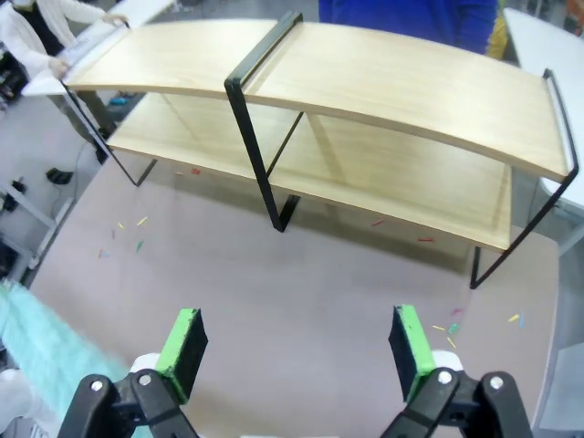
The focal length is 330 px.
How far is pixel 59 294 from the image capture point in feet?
2.170

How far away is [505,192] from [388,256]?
250 mm

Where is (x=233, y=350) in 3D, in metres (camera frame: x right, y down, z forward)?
(-0.107, 0.226, 0.560)

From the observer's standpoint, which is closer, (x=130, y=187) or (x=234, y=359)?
(x=234, y=359)

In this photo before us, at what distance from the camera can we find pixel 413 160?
0.513 meters

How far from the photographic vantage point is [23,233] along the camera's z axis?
6.225 ft

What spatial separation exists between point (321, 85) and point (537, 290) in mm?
562

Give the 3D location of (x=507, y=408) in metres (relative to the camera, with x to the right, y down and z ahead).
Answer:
(0.060, 0.051, 0.067)

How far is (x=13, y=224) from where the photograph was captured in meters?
1.967

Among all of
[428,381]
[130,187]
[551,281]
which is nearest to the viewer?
[428,381]

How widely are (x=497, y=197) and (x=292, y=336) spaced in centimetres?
42.0

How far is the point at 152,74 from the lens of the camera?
434 millimetres

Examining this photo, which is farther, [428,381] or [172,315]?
[172,315]

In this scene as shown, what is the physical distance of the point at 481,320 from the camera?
51.9cm

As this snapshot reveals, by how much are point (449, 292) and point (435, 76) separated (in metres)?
0.386

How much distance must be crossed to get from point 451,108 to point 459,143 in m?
0.047

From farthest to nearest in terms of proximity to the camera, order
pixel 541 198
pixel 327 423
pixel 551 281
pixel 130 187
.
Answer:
pixel 541 198, pixel 130 187, pixel 551 281, pixel 327 423

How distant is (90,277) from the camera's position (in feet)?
2.202

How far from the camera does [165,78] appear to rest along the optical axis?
16.58 inches

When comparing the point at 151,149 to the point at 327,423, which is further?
the point at 151,149

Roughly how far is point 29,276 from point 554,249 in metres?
2.634

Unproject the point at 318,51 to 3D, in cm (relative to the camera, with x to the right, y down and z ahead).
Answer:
(3.5, -23.2, 39.9)

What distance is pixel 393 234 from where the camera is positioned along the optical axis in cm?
62.8
